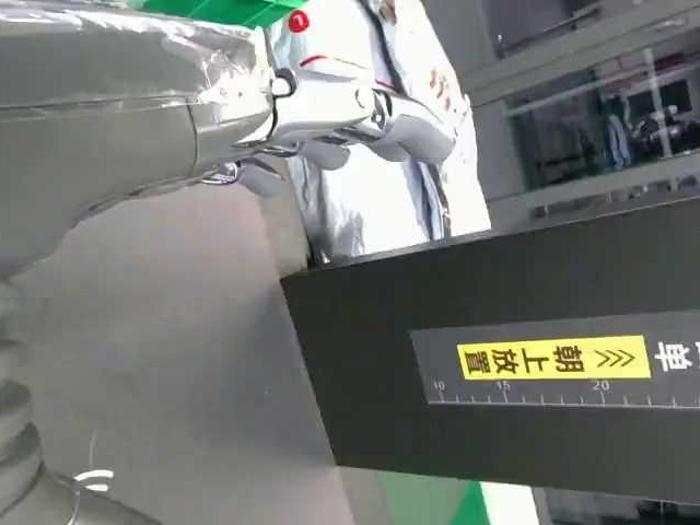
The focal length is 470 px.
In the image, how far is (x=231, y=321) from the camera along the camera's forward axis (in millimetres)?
284

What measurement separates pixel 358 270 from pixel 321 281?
0.031 m

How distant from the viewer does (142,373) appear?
0.231 metres

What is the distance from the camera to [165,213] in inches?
10.14

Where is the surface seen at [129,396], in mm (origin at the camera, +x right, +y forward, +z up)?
(-107, 224, -65)

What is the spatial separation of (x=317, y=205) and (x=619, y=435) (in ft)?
0.803

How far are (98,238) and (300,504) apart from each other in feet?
0.685

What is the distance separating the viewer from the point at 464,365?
0.868 ft

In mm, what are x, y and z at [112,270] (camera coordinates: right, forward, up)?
(-117, 227, -4)

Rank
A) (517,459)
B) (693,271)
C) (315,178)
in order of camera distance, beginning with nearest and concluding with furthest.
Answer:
(693,271), (517,459), (315,178)

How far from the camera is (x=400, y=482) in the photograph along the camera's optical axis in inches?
16.27

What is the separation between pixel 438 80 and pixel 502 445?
35.6cm

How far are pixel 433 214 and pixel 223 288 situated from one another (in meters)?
0.227

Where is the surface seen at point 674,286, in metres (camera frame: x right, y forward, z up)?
(0.140, 0.203, -0.010)

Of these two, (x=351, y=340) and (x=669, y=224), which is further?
(x=351, y=340)

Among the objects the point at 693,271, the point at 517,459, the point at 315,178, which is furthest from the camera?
the point at 315,178

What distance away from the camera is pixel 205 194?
283 mm

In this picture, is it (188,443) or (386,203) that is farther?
(386,203)

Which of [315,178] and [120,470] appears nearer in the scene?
[120,470]

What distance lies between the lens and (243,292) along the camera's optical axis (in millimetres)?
295

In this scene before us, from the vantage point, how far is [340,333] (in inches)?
12.08

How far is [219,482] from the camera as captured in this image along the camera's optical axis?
25.6cm

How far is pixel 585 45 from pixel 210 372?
6.728ft
